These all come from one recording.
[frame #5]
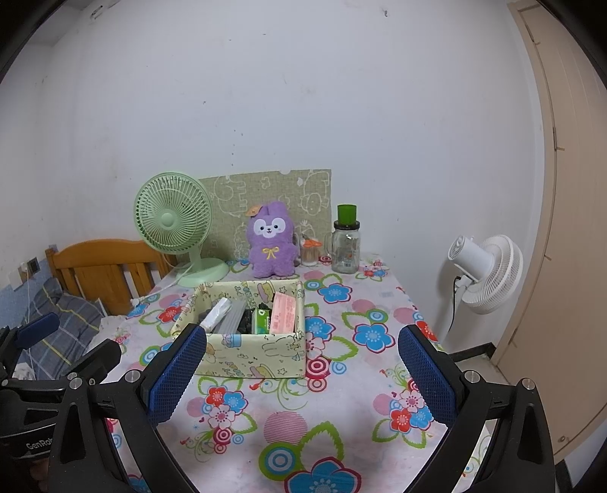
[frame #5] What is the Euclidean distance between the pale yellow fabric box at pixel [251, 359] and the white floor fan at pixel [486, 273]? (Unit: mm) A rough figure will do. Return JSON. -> {"result_mm": 745}
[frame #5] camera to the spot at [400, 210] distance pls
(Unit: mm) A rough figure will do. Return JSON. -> {"result_mm": 726}
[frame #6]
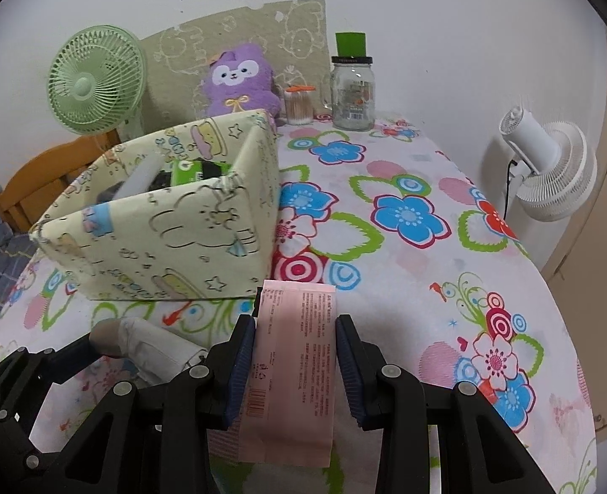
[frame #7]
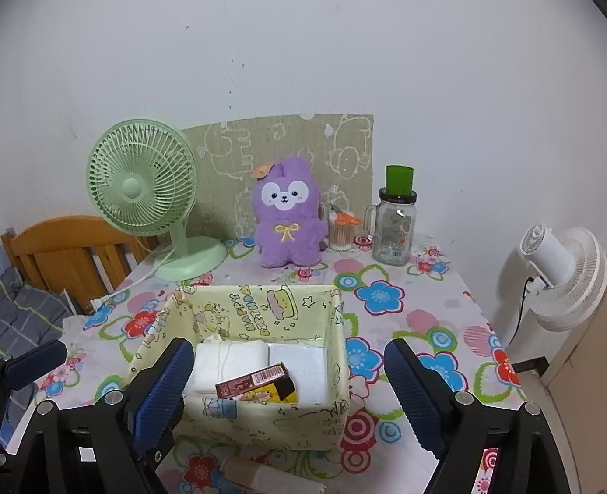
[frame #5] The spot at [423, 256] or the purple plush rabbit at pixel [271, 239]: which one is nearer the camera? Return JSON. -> {"result": "purple plush rabbit at pixel [271, 239]"}
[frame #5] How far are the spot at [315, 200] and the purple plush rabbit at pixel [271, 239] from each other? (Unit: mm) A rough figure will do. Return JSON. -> {"result_mm": 200}
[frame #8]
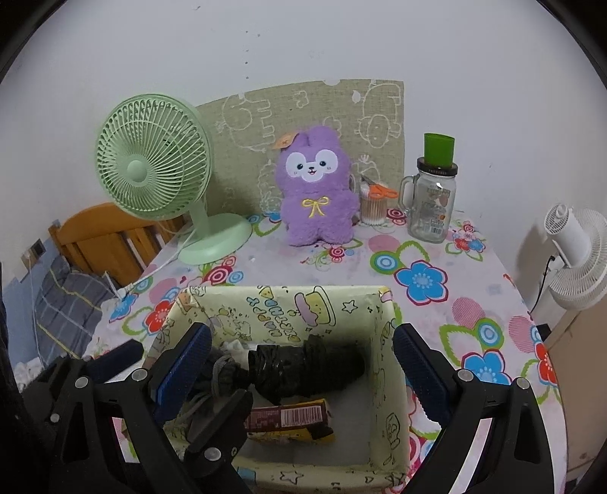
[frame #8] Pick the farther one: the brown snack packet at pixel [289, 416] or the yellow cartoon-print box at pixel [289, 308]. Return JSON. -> {"result": "yellow cartoon-print box"}
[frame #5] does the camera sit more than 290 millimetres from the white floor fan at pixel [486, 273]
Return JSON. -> {"result": true}
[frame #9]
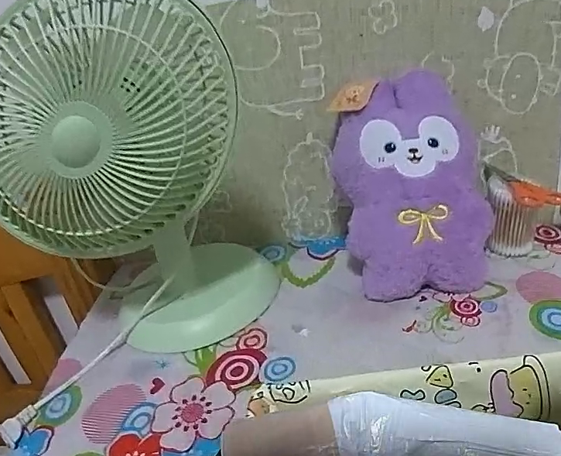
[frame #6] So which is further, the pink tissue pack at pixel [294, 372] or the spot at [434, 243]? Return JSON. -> {"result": "spot at [434, 243]"}
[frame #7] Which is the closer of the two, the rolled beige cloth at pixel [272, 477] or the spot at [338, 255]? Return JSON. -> {"result": "rolled beige cloth at pixel [272, 477]"}
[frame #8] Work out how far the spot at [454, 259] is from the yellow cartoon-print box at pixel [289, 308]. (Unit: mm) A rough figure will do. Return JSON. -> {"result_mm": 304}
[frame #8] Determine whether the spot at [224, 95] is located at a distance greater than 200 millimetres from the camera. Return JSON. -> {"result": true}
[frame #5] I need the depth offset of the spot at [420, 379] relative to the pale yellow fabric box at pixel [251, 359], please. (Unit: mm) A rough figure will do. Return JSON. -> {"result_mm": -225}
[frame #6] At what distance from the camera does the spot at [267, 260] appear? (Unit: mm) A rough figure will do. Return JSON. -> {"result_mm": 176}
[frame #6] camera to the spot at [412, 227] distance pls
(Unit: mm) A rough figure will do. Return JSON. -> {"result_mm": 230}
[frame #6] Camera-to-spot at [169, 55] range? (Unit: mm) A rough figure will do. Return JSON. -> {"result_mm": 412}
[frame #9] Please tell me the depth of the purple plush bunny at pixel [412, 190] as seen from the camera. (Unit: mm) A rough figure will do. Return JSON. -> {"result_mm": 406}
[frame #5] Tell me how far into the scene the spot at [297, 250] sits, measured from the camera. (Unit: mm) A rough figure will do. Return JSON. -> {"result_mm": 677}
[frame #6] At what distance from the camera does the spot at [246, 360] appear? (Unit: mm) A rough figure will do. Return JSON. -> {"result_mm": 98}
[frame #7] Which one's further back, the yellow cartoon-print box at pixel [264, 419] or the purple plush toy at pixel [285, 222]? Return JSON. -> {"result": "purple plush toy"}
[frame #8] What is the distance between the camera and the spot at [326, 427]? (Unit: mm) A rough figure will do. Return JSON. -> {"result_mm": 142}
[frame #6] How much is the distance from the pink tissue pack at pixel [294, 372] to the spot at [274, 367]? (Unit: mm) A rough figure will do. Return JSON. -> {"result_mm": 9}
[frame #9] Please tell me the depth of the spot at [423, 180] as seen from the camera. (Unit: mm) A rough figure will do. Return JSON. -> {"result_mm": 406}
